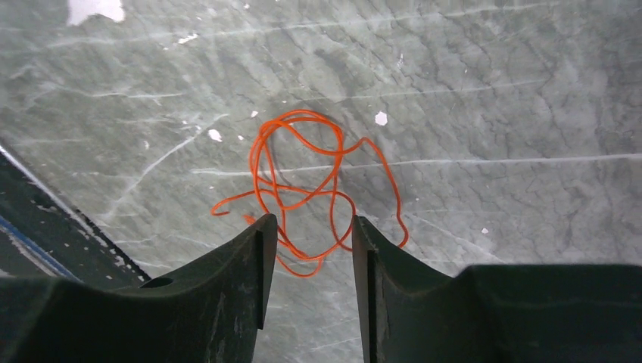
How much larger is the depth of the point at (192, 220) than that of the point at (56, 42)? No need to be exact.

Around 6 centimetres deeper.

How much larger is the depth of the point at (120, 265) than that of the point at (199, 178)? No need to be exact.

Around 6 centimetres deeper.

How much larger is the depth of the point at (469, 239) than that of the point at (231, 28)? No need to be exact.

Around 5 centimetres deeper.

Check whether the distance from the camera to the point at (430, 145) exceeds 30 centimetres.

no

